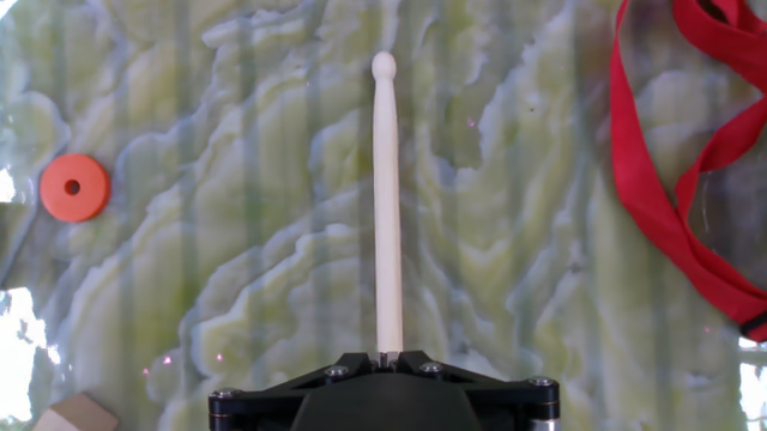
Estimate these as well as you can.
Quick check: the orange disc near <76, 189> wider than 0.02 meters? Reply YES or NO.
YES.
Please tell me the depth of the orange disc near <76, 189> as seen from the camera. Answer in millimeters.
337
